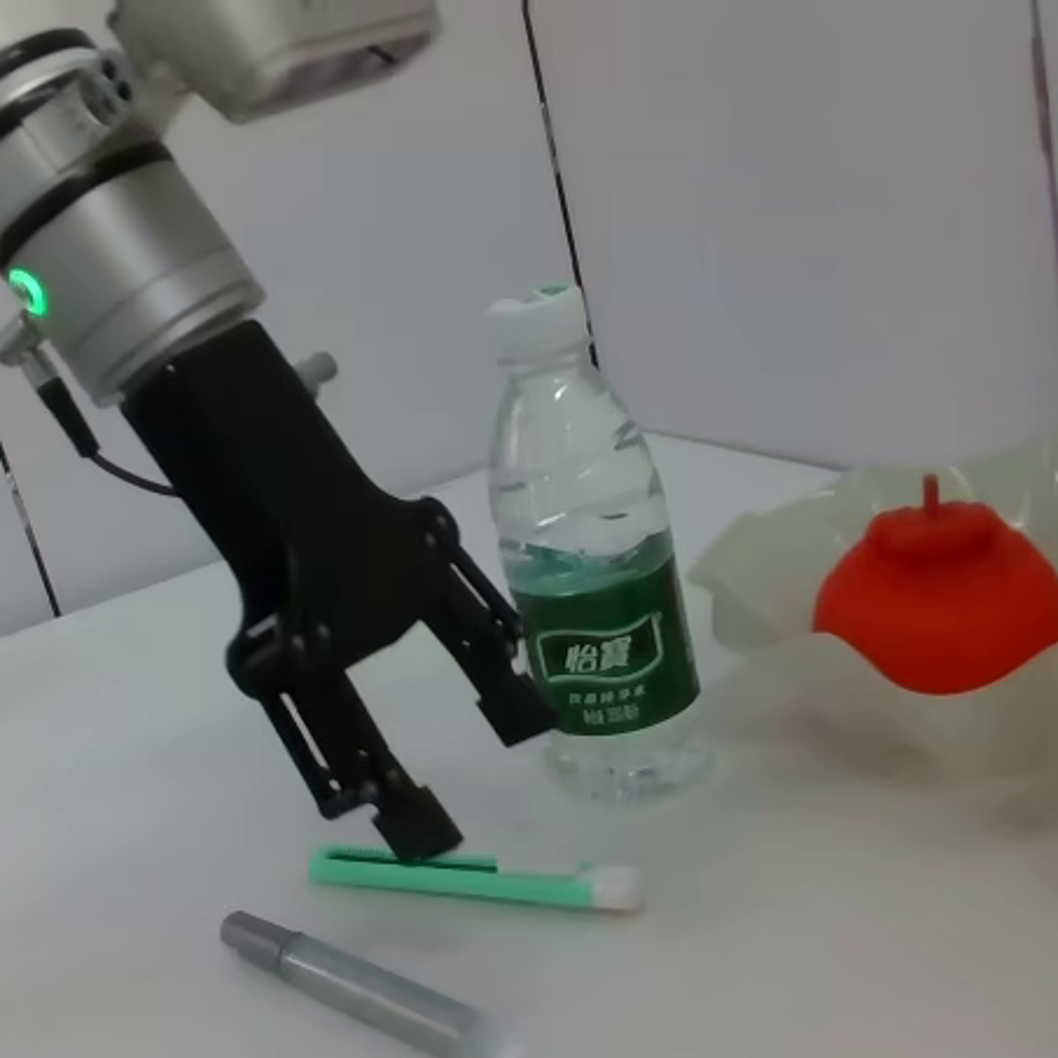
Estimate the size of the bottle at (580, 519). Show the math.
Actual size ≈ 18.0 cm
Endpoints: (537, 292), (634, 799)
Size in the image = √((634 − 537)² + (799 − 292)²) = 516 px
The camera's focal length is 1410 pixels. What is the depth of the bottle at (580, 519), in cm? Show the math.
Distance from the camera = focal length × actual size ÷ size in the image = 1410 × 18.0 ÷ 516 = 49.2 cm
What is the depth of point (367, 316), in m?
0.947
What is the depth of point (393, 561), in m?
0.383
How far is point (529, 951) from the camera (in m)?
0.432
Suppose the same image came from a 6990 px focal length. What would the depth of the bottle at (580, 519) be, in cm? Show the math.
Distance from the camera = focal length × actual size ÷ size in the image = 6990 × 18.0 ÷ 516 = 243.8 cm
